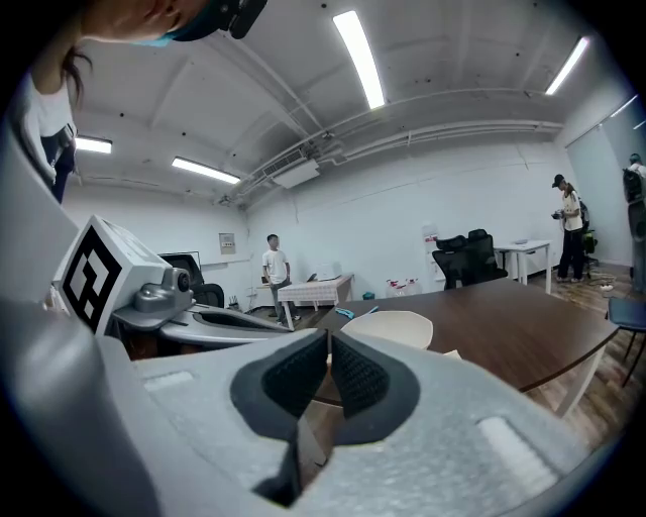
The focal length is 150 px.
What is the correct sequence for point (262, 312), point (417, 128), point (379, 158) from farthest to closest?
point (262, 312)
point (379, 158)
point (417, 128)

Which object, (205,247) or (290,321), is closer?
(290,321)

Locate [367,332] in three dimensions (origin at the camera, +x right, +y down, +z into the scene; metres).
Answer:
(0.172, 0.321, 0.568)

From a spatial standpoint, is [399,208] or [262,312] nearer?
[399,208]

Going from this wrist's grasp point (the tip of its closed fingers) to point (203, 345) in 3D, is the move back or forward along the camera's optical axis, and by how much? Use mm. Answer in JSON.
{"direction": "back", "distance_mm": 29}

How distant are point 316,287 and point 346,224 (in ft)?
5.149

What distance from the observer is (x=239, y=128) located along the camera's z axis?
2.031 metres

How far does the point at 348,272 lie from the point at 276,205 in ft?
8.641

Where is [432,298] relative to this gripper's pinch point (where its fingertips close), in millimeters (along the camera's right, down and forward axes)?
(657, 219, 693)

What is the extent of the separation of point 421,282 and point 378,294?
33.33 inches

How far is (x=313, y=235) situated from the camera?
3.467m

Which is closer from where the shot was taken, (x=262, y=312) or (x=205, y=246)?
(x=205, y=246)

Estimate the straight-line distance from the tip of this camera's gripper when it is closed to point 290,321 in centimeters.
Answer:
268.2

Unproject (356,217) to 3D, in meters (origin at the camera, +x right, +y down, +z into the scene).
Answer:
(0.649, -0.743, 3.076)

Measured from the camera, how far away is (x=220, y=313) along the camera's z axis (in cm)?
12.5

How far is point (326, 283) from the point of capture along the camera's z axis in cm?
228.1

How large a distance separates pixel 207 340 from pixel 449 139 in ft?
13.814

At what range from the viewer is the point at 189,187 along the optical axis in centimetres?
257.6

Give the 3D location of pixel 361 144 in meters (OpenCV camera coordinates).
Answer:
(0.715, -2.131, 2.594)

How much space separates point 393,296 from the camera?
2.343 metres

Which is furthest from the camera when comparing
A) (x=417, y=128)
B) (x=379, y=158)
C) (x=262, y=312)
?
(x=262, y=312)

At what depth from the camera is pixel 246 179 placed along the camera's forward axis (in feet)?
10.373

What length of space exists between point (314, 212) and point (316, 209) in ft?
0.278

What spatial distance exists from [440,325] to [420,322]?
0.497 feet

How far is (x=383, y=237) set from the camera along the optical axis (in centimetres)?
285.8

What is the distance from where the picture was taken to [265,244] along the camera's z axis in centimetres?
406.1

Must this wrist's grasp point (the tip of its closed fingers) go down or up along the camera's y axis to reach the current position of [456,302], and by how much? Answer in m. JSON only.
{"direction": "down", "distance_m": 0.208}
